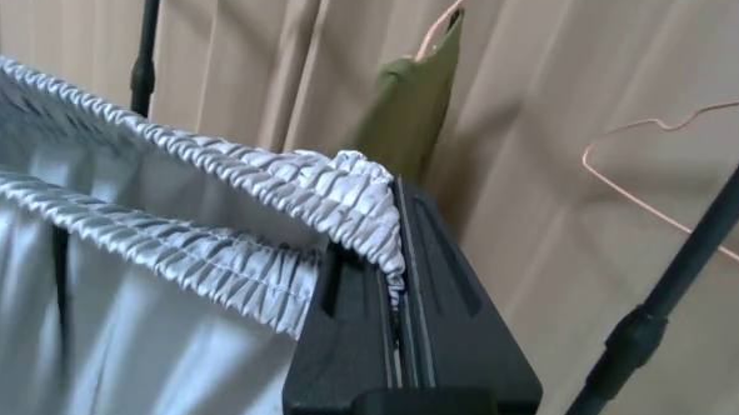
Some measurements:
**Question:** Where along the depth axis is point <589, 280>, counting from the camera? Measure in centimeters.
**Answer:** Approximately 63.4 centimeters.

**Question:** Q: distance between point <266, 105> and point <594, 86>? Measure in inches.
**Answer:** Approximately 20.8 inches.

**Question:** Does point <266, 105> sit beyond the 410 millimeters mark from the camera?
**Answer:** Yep.

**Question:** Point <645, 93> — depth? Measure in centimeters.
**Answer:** Approximately 53.2 centimeters.

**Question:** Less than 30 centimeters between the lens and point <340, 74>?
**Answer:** Nope.

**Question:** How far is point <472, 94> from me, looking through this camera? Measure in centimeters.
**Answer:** Approximately 61.2 centimeters.

